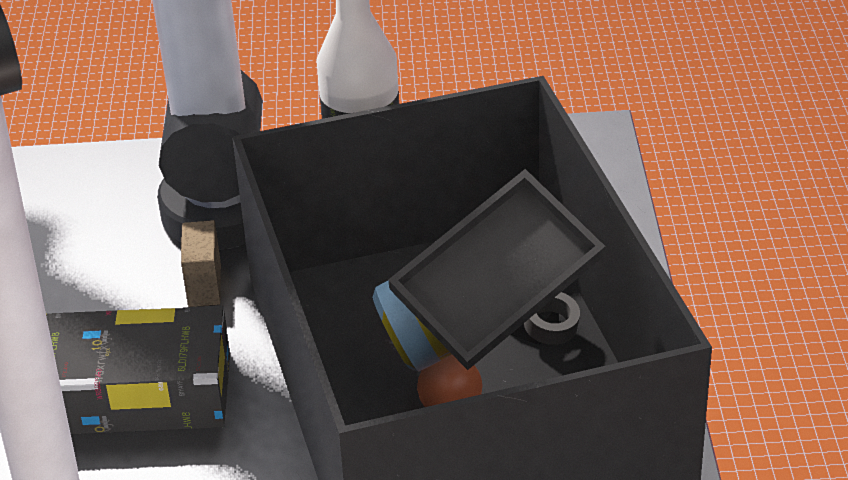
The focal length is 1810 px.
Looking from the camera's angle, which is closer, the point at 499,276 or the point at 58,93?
the point at 499,276

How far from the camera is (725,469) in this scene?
2731 millimetres

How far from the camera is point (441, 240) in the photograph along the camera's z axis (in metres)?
1.518

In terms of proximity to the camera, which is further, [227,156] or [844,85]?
[844,85]

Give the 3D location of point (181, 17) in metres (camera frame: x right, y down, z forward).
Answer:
(-0.221, -0.203, 1.653)

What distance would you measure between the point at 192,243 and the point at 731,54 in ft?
6.874

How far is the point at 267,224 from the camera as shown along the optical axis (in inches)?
61.03

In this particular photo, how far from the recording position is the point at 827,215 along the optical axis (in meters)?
3.196

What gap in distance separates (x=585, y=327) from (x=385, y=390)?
20.0cm

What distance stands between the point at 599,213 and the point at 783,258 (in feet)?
5.163

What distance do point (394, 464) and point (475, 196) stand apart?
0.442m

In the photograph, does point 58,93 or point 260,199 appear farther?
point 58,93

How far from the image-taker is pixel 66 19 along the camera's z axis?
12.459 feet

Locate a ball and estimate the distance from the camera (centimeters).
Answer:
[448,382], 155.9 centimeters

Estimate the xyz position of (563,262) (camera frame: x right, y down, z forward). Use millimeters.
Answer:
(117, 19, 1522)

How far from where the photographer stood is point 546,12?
12.302 feet

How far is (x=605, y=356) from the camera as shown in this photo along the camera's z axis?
64.99 inches

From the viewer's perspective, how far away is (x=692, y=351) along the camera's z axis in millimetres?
1407
